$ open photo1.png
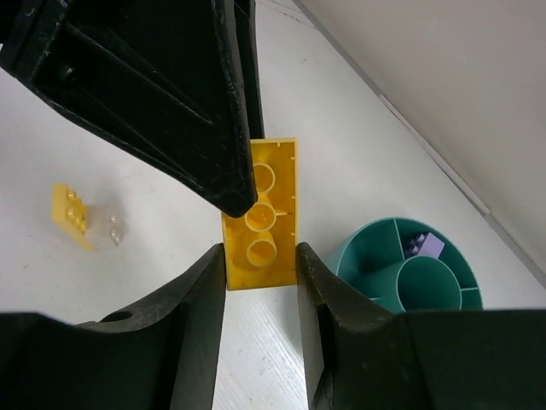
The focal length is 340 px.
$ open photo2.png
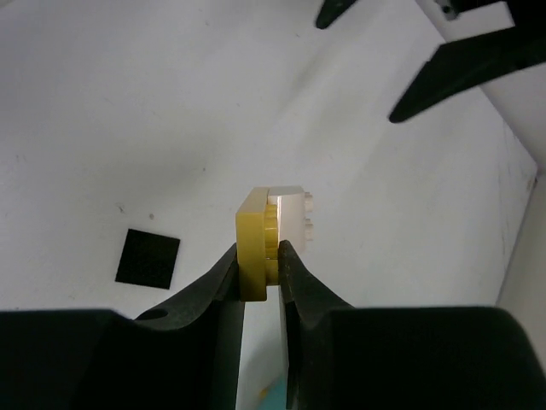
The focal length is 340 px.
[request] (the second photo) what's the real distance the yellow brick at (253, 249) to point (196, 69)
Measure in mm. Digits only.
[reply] 295
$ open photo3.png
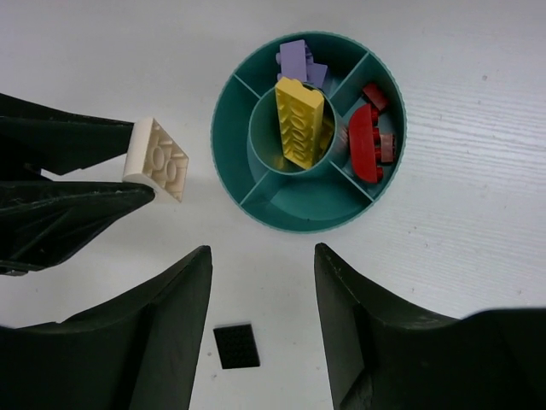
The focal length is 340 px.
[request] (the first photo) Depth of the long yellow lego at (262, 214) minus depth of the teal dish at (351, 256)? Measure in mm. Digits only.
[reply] -234
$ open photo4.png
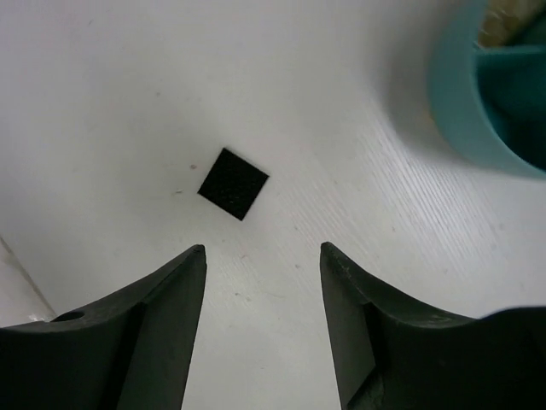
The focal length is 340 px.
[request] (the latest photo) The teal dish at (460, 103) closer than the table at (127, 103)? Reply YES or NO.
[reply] YES.
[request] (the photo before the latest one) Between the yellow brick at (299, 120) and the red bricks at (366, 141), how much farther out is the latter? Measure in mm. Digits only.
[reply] 36
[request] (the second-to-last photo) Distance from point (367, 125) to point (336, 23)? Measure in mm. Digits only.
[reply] 132
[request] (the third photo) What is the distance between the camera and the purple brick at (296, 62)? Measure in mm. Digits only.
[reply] 251
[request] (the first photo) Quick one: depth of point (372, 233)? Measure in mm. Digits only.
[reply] 342
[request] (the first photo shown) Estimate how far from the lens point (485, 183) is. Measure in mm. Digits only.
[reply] 473
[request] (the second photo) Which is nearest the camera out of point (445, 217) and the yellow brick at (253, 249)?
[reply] yellow brick at (253, 249)
